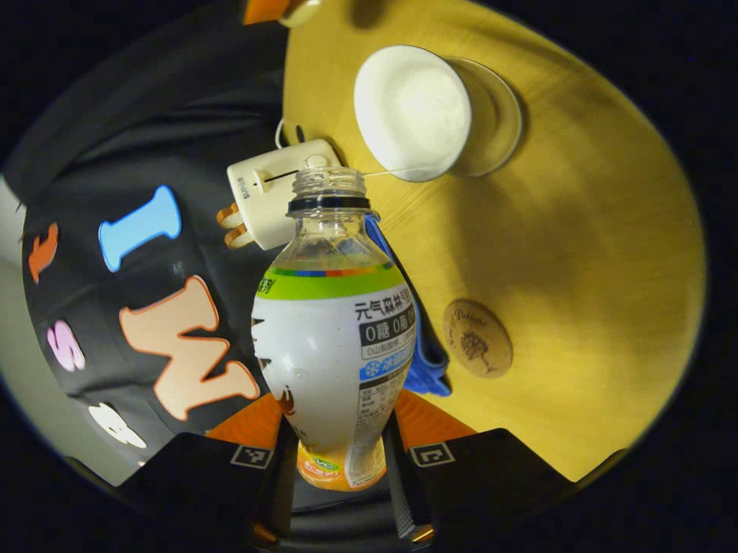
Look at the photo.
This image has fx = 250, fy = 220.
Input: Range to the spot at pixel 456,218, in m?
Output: 0.194m
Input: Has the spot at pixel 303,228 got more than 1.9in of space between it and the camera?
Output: yes
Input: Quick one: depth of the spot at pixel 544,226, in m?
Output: 0.121m
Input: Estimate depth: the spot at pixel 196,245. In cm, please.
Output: 48.3cm
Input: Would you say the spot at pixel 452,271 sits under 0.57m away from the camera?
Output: yes
